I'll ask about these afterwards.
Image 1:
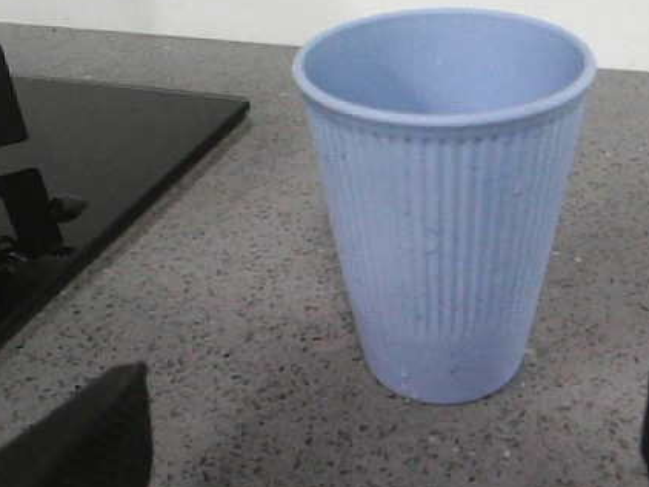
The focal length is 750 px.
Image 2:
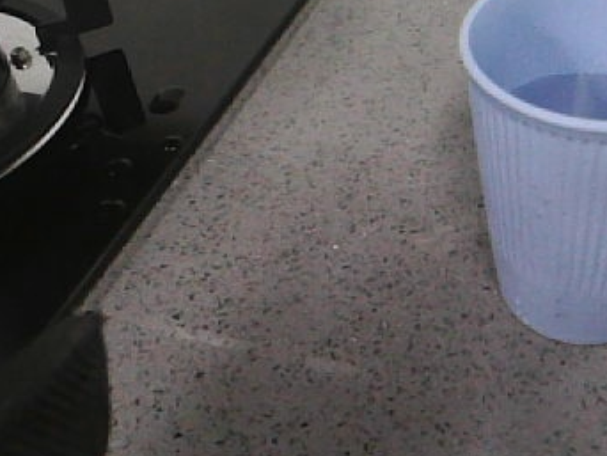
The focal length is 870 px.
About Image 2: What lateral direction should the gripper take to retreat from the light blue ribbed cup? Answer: left
